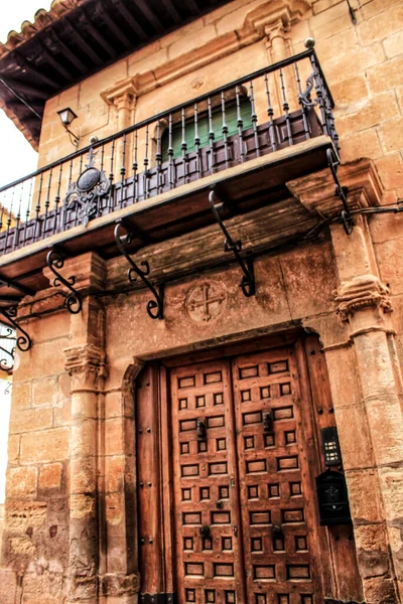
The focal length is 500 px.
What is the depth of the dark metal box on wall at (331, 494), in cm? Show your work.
Edge pixels: (329, 469), (336, 525)
Real size ≈ 38.9 cm
Size in pixels = √((336 − 329)² + (525 − 469)²) = 56 px
Depth = focal length × real size ÷ size in pixels = 500 × 38.9 ÷ 56 = 347.3 cm
